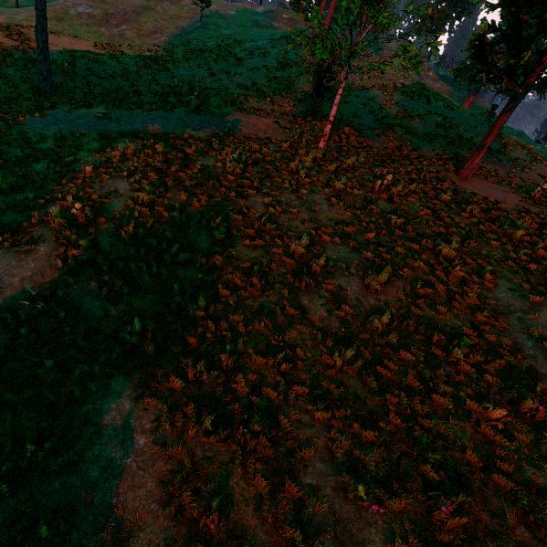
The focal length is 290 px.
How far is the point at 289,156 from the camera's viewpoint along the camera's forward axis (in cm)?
1286

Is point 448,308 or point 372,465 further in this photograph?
point 448,308

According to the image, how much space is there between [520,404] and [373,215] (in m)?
6.42

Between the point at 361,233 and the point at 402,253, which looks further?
the point at 361,233

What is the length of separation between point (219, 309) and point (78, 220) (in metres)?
5.10

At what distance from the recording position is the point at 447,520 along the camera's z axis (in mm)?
4092

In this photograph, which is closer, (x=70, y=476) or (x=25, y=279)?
(x=70, y=476)

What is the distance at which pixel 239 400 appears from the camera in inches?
211

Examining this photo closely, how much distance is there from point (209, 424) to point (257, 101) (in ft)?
67.5

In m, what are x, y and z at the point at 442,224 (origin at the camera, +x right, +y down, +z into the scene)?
(5.84, -1.70, 10.12)

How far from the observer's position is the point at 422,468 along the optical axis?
4.57 m

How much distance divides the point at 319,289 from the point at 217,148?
910 cm

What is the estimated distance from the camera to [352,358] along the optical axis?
5.91 meters

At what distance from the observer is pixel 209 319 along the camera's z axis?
22.0 feet

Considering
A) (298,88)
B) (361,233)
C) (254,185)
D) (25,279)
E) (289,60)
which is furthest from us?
(289,60)

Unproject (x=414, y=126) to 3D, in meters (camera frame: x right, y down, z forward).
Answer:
(9.73, -10.15, 20.33)

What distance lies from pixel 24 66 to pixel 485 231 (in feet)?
94.0

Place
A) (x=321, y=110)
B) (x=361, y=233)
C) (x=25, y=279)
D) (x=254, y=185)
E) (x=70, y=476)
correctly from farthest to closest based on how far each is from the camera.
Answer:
(x=321, y=110)
(x=254, y=185)
(x=361, y=233)
(x=25, y=279)
(x=70, y=476)

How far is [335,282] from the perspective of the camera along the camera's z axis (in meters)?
7.43

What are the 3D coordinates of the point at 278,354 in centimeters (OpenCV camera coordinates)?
(9, 164, 585)

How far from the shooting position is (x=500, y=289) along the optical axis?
8160 mm

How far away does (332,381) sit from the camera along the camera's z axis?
5.74 m

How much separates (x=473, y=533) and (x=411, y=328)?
357 cm
